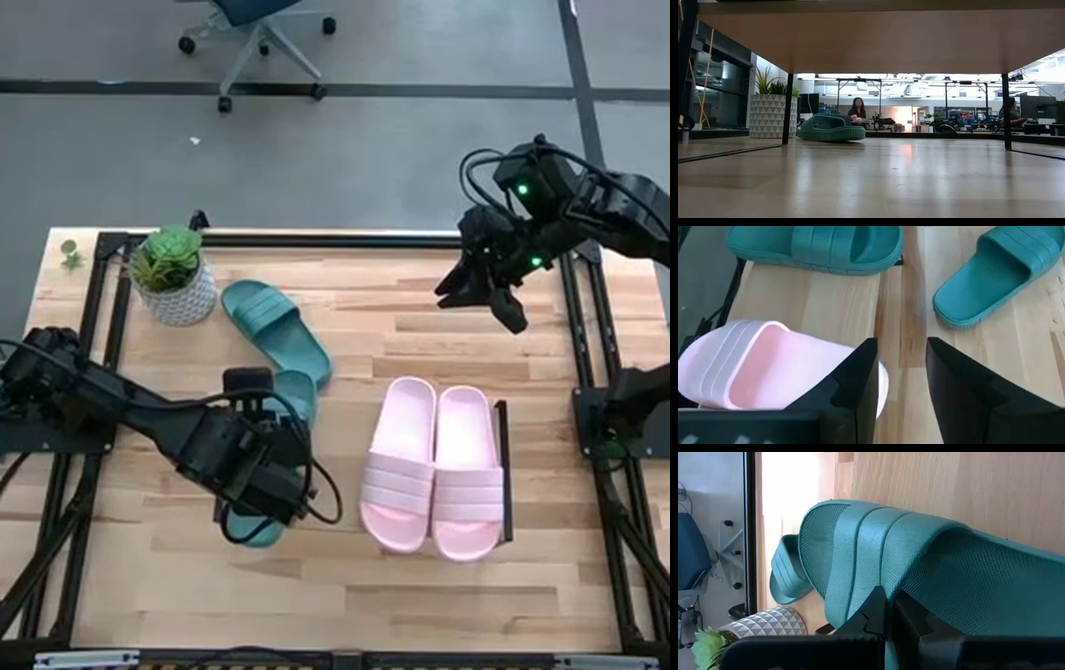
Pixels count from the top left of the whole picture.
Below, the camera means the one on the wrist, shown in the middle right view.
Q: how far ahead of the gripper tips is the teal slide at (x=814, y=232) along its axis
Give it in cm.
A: About 26.4 cm.
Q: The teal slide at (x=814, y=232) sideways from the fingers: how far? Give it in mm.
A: Approximately 86 mm left.
